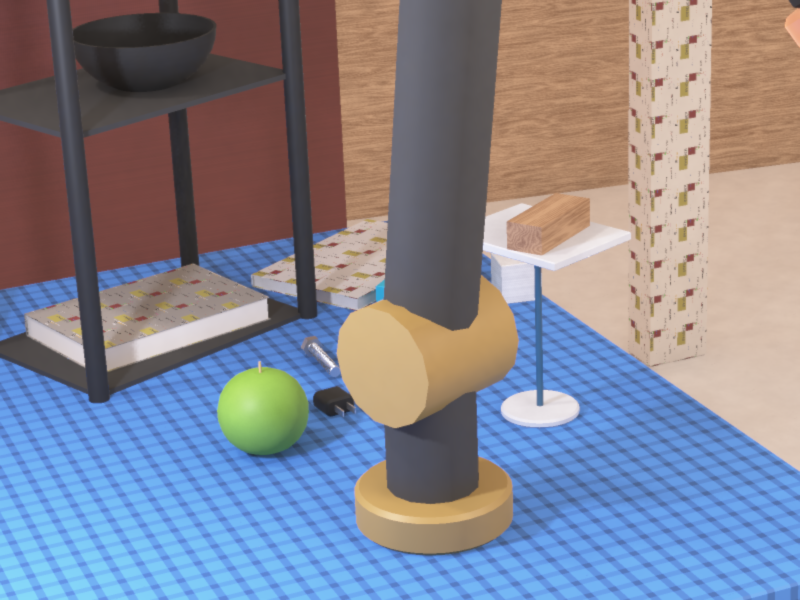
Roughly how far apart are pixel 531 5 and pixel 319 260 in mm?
3082

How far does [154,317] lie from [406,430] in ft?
1.73

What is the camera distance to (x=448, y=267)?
1.57m

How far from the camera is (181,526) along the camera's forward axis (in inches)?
67.37

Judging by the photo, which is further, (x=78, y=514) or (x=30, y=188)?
(x=30, y=188)

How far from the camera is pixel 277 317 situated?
214.0 centimetres

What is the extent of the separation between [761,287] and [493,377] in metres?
3.17

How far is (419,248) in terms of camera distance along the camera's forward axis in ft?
5.14

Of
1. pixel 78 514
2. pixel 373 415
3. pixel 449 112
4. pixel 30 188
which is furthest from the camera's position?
pixel 30 188

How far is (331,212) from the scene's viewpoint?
2745 mm

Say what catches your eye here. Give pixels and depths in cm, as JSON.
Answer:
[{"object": "charger", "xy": [334, 401], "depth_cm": 190.4}, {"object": "bolt", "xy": [318, 353], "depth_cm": 202.0}]

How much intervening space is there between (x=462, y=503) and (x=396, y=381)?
0.13 metres

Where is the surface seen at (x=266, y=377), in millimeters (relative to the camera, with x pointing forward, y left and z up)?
(1811, 121, -70)

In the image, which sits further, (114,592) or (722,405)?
(722,405)

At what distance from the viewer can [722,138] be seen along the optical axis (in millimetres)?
5524

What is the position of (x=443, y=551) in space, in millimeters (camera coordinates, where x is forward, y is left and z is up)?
(1640, -36, -206)

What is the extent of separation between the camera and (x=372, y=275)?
2.22 metres

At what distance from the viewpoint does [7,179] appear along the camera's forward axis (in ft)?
8.35
